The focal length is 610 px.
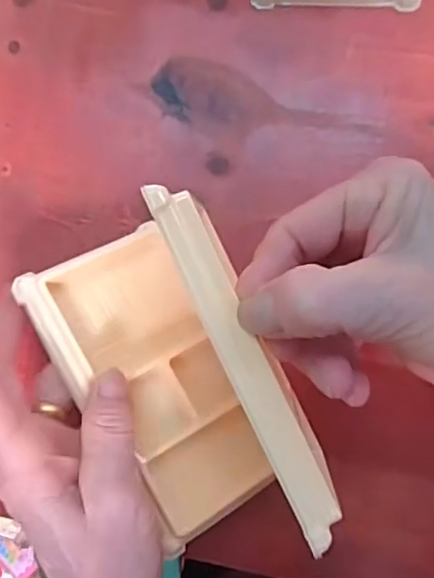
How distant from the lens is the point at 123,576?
0.695ft

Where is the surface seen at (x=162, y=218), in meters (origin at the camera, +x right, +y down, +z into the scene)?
(-0.019, -0.023, 0.202)

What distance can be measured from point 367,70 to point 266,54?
0.167 ft

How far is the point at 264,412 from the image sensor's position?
0.209m

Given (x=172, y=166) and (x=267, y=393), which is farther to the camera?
(x=172, y=166)

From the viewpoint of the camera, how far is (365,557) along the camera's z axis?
29.6cm

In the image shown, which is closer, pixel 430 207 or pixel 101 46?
pixel 430 207

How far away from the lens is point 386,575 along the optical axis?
0.964 ft

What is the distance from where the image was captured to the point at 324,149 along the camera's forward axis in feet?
1.039

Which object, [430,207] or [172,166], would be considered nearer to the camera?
[430,207]

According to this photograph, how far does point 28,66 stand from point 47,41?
17 millimetres

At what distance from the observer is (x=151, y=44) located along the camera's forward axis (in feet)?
1.058

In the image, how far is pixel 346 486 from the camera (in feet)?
0.977

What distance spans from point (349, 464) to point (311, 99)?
0.182 metres

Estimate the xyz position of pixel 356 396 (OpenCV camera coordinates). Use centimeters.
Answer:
(4.6, 3.7, 20.8)

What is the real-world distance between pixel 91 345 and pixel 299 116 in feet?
0.511

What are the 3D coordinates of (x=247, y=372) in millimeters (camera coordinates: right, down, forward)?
(10, 29, 208)

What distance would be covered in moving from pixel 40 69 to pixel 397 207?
21.6 centimetres

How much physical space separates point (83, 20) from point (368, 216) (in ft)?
0.683

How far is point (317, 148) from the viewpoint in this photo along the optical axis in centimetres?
31.7

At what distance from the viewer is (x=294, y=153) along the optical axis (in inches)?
12.51
